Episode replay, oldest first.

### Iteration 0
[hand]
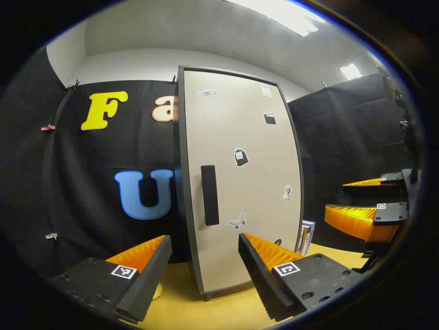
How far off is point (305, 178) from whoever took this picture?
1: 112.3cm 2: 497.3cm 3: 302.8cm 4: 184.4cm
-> 1

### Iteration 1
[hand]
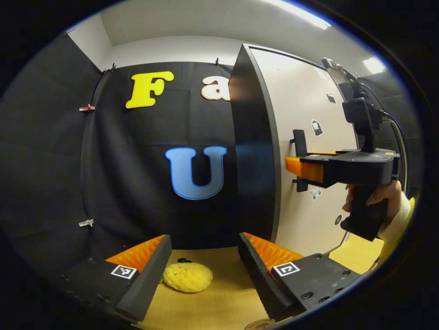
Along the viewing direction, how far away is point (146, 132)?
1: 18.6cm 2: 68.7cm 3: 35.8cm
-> 2
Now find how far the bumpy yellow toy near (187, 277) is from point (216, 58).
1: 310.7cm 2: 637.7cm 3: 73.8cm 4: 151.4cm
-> 4
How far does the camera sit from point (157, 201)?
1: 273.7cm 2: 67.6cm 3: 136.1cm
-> 2

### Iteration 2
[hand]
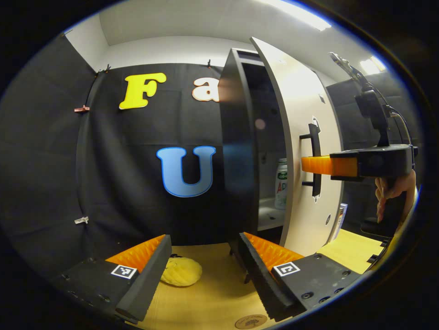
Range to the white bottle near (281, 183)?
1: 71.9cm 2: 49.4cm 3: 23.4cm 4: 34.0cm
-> 2
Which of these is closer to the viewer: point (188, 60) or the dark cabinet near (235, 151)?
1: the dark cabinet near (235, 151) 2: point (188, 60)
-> 1
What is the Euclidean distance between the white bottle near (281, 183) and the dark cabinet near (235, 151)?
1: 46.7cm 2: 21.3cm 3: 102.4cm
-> 2

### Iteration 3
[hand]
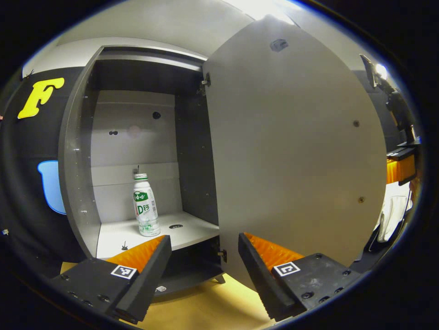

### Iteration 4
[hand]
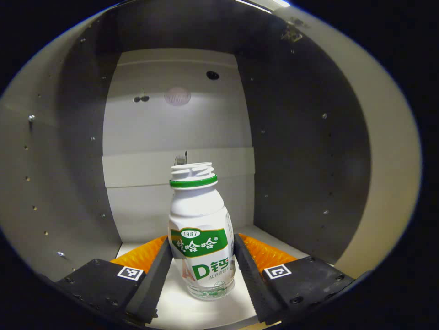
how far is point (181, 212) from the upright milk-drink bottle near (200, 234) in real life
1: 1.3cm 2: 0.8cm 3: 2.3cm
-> 3

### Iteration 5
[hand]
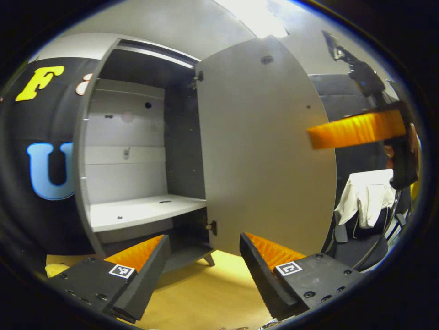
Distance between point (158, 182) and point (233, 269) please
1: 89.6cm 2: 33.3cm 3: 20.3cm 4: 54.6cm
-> 4
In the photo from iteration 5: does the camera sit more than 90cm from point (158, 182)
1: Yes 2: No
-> 2
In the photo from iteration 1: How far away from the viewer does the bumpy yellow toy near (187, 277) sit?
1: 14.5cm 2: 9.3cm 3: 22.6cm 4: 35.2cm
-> 4
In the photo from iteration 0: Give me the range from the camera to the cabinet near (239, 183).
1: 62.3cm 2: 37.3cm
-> 2
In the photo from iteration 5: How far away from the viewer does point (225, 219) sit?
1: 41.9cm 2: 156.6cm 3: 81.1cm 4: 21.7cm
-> 1
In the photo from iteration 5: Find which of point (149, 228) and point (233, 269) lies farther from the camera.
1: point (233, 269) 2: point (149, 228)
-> 2
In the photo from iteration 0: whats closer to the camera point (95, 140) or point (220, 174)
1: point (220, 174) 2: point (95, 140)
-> 1
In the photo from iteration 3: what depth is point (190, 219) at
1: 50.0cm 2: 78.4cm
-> 1
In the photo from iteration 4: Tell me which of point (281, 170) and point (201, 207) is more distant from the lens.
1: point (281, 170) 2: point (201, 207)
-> 1
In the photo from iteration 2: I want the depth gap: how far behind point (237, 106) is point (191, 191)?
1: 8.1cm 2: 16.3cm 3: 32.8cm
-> 3
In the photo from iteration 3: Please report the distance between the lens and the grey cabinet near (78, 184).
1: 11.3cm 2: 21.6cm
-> 2
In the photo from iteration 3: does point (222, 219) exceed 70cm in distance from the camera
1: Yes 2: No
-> 2
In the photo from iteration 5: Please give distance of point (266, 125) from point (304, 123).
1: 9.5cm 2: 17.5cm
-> 1
